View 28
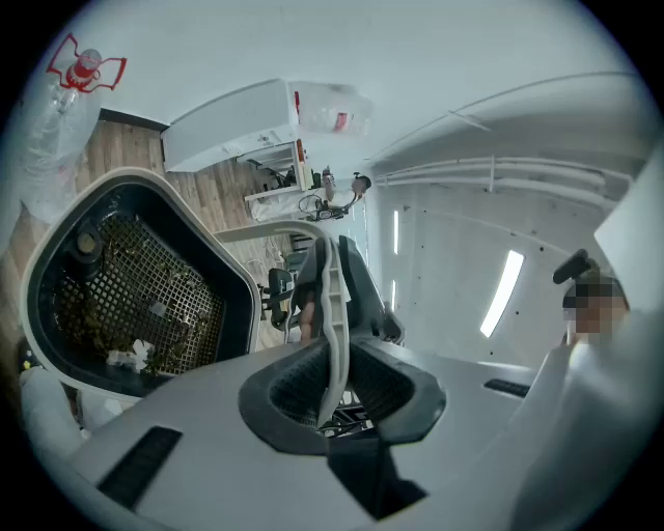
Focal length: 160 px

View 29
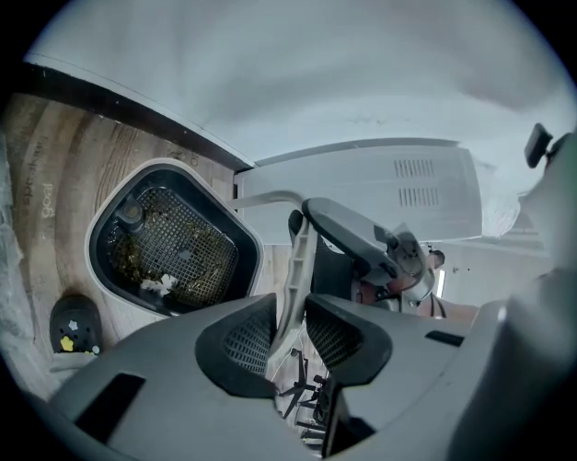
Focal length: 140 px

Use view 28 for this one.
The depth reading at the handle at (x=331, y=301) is 0.11 meters.
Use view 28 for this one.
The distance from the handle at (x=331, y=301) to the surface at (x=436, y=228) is 3.40 meters.
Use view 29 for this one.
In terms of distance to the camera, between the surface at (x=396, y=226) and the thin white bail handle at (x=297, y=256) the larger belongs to the surface at (x=396, y=226).
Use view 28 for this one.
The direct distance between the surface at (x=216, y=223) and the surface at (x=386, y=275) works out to 4.29 meters.
